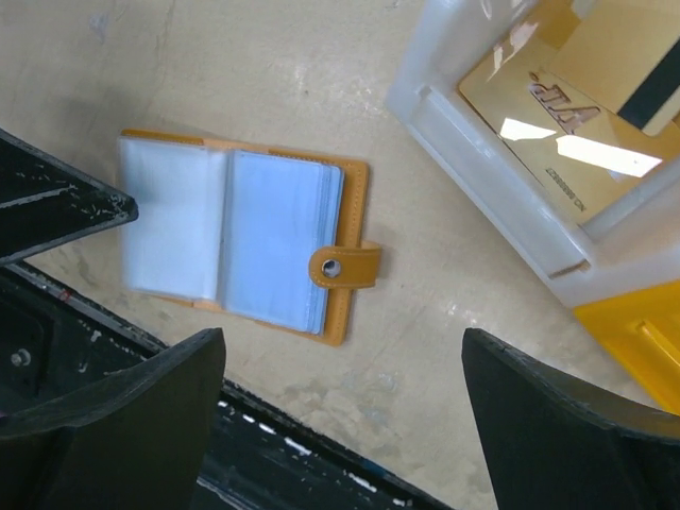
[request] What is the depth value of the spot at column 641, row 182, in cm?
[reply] Looks like 19.5 centimetres.
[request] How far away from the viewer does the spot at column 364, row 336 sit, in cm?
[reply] Somewhere near 26.1 centimetres.
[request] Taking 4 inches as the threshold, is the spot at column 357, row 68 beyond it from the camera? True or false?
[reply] True.
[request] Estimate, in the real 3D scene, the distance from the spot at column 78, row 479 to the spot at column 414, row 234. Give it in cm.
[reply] Around 19.5 centimetres.
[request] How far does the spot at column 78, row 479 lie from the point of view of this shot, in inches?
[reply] Looks like 2.7 inches.
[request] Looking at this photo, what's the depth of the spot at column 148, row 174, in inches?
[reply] It's roughly 10.4 inches from the lens.
